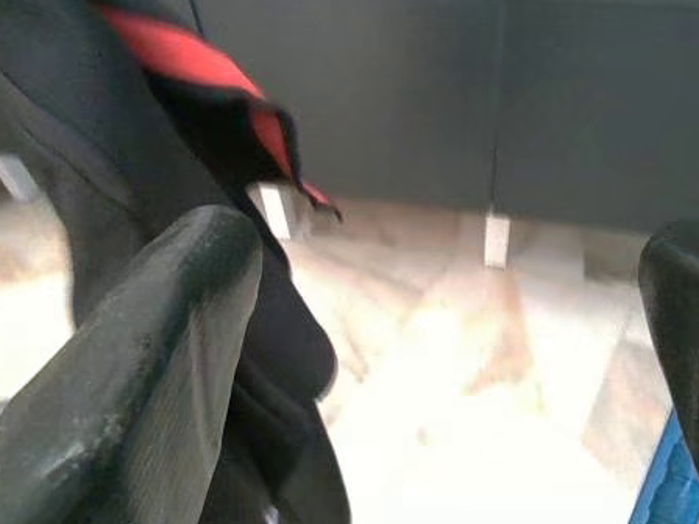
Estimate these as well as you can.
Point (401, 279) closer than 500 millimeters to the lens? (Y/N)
N
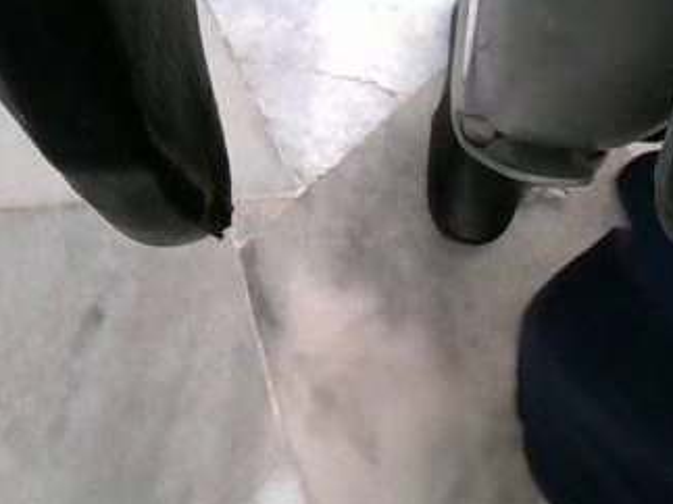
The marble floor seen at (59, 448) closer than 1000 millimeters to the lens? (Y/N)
Y
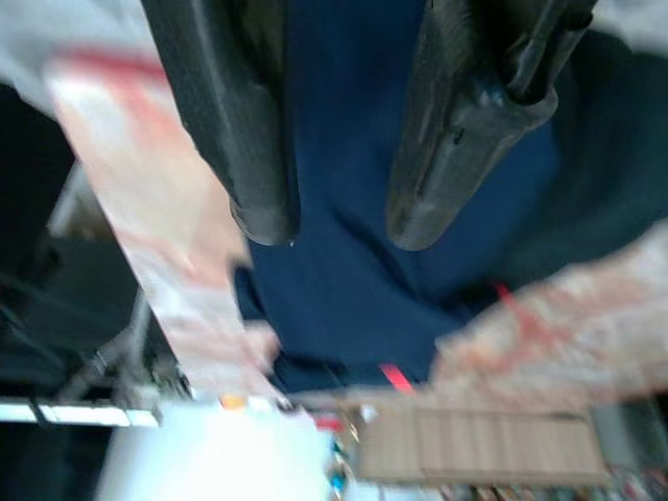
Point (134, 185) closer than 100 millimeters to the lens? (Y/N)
N
